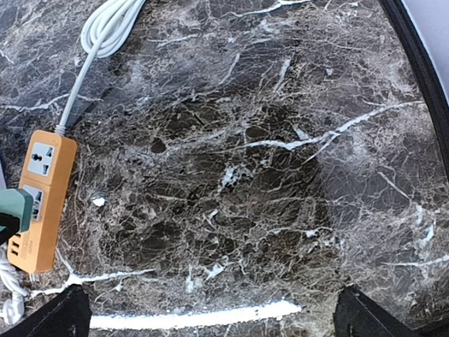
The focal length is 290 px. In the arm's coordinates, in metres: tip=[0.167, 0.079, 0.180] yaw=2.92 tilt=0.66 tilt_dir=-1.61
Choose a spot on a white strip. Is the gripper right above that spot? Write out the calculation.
White strip: pixel (280, 309)
Where the gripper would land: (241, 251)
Error right in the image ≈ 0.038 m
Error up in the image ≈ -0.058 m
Image right, in the arm's axes = (cos(yaw), sin(yaw)) = (cos(2.92), sin(2.92)) = (-0.976, 0.220)
Image up, in the arm's axes = (-sin(yaw), cos(yaw)) = (-0.220, -0.976)
Move = error right · image right + error up · image up = 0.038 · (-0.976, 0.220) + (-0.058) · (-0.220, -0.976) = (-0.024, 0.065) m
Goal = tip + move = (0.167, 0.079) + (-0.024, 0.065) = (0.143, 0.144) m
Length of the move = √((-0.024)² + 0.065²) = 0.069 m
Lined up (within 0.02 m)? 0.069 ≥ 0.02, so no
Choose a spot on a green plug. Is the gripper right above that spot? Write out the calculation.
Green plug: pixel (14, 202)
Where the gripper would land: (241, 251)
Error right in the image ≈ -0.206 m
Error up in the image ≈ 0.039 m
Image right, in the arm's axes = (cos(yaw), sin(yaw)) = (cos(2.92), sin(2.92)) = (-0.976, 0.220)
Image up, in the arm's axes = (-sin(yaw), cos(yaw)) = (-0.220, -0.976)
Move = error right · image right + error up · image up = -0.206 · (-0.976, 0.220) + 0.039 · (-0.220, -0.976) = (0.192, -0.083) m
Goal = tip + move = (0.167, 0.079) + (0.192, -0.083) = (0.359, -0.004) m
Length of the move = √(0.192² + (-0.083)²) = 0.209 m
Lined up (within 0.02 m)? 0.209 ≥ 0.02, so no
